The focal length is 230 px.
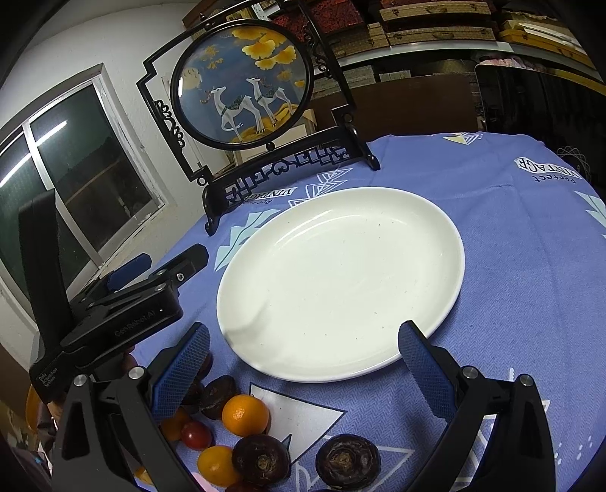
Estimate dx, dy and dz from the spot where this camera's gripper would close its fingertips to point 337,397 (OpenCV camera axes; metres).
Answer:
(0.024, 0.069, 0.022)

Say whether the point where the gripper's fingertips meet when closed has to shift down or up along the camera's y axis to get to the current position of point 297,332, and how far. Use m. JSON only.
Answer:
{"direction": "down", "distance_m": 0.032}

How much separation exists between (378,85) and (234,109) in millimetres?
821

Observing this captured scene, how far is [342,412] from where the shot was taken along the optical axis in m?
0.141

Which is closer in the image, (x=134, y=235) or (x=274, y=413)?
(x=274, y=413)

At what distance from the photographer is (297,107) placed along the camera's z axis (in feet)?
1.310

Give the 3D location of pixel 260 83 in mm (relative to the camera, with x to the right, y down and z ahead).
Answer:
(-88, -349, 367)

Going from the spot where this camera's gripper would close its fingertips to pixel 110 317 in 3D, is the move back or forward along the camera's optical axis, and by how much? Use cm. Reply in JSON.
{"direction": "back", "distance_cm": 4.3}

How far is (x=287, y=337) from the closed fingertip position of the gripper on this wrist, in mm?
85

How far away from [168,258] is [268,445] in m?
0.476

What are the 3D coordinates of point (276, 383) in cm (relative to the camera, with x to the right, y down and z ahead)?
(-2.4, 10.8, 17.8)

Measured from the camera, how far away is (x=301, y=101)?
39.3 cm

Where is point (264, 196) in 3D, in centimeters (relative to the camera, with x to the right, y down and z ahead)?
(-9.1, -14.0, 51.8)

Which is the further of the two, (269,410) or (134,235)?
(134,235)

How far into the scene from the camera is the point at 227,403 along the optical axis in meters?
0.146

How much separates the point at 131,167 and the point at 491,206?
5.185 feet

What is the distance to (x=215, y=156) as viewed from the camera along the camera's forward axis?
4.605 ft

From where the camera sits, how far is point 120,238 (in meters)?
1.026

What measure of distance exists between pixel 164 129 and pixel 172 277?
18.16 inches

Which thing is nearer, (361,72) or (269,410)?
(269,410)

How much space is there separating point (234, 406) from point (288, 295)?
129 millimetres

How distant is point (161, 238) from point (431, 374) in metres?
1.443

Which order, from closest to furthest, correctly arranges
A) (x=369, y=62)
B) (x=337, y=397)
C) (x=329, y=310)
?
1. (x=337, y=397)
2. (x=329, y=310)
3. (x=369, y=62)

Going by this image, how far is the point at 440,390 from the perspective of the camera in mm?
66

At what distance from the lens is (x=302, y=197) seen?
43.8cm

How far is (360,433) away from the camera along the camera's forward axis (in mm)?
124

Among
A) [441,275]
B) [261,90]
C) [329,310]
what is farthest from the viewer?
[261,90]
